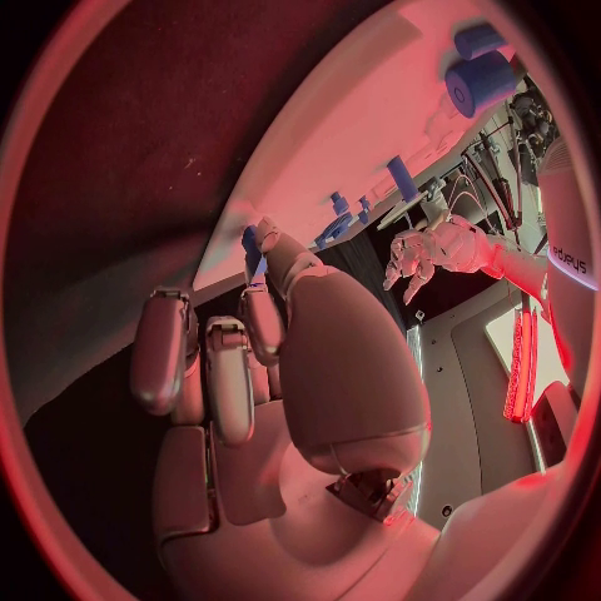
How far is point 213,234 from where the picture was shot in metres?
0.106

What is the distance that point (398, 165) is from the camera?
12.0cm

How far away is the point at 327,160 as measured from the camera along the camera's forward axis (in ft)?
0.263

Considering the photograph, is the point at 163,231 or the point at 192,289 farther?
the point at 192,289

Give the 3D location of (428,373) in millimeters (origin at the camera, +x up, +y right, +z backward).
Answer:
(-775, 1746, -1725)

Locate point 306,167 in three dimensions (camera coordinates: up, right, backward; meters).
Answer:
(0.054, 0.005, -0.076)

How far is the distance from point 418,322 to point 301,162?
3.662 m

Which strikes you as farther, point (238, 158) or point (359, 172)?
point (359, 172)

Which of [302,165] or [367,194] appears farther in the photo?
[367,194]

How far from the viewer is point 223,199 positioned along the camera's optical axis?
8.7cm

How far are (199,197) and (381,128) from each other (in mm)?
107

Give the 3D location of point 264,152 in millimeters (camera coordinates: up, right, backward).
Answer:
(56, -15, -68)

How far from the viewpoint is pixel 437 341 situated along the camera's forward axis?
2.045 m

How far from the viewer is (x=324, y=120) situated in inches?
2.08

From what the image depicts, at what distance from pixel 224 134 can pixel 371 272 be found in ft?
7.611

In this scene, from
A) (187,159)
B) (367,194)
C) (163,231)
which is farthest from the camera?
(367,194)

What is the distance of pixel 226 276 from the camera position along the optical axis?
18.8 cm

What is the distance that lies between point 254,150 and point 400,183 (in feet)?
0.430

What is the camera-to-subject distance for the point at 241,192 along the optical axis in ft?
0.272

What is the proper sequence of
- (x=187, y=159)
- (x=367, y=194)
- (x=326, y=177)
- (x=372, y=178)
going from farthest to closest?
(x=367, y=194), (x=372, y=178), (x=326, y=177), (x=187, y=159)

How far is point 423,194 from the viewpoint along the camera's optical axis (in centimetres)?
113.1

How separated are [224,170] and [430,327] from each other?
3459 mm

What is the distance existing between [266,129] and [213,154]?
2.6cm
